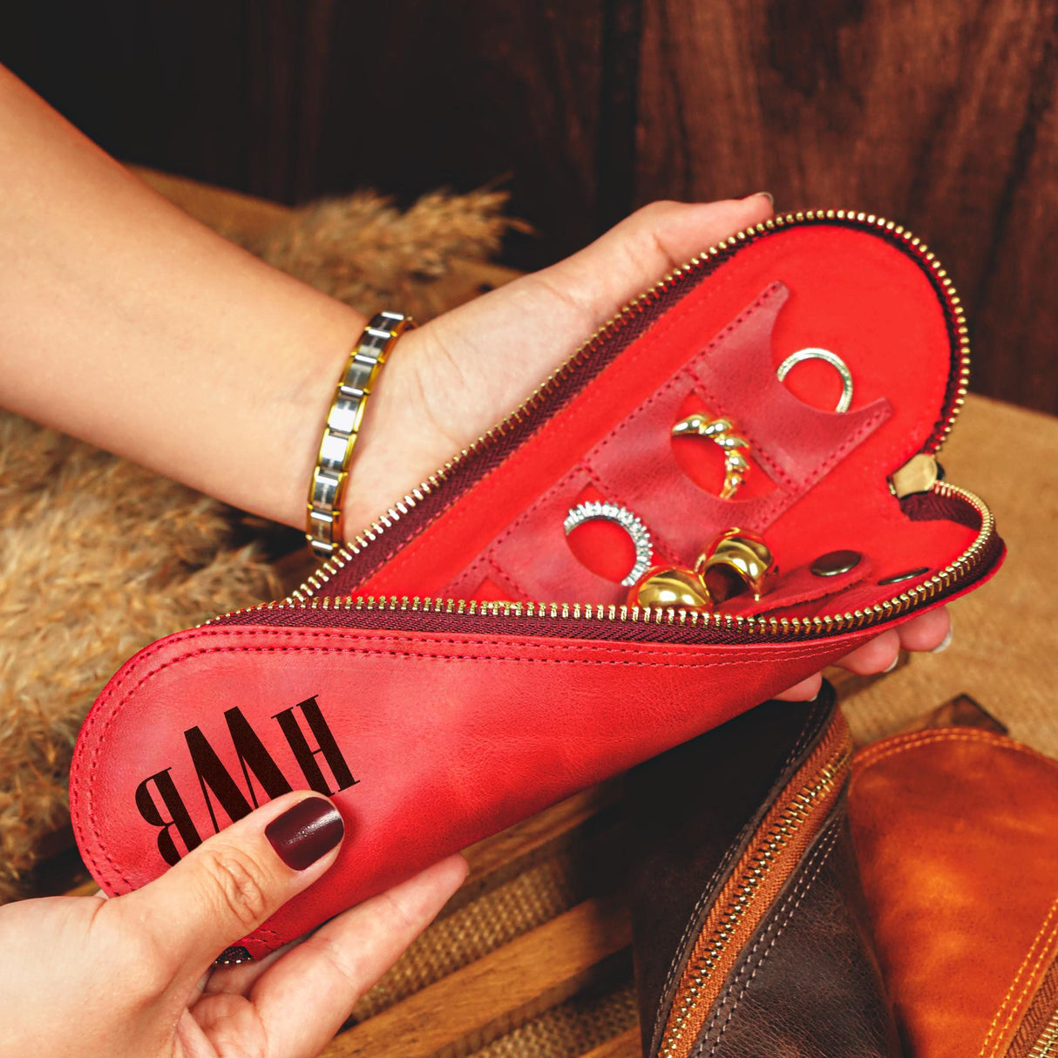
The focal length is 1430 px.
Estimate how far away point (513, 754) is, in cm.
27.1
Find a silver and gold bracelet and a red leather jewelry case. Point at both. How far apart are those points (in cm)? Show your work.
Silver and gold bracelet: pixel (347, 429), depth ~ 32.8 cm
Red leather jewelry case: pixel (553, 559), depth ~ 30.6 cm
Gap in the image plane ~ 5.6 cm
Depth gap = 32.8 - 30.6 = 2.2 cm
Total distance = sqrt(gap in the image plane**2 + depth gap**2) = sqrt(5.6**2 + 2.2**2) = 6.0 cm
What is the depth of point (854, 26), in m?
0.379
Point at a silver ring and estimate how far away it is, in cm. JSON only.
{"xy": [624, 524], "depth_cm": 31.0}
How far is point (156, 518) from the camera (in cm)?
35.5
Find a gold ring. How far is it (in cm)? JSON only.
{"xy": [725, 443], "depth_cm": 31.1}
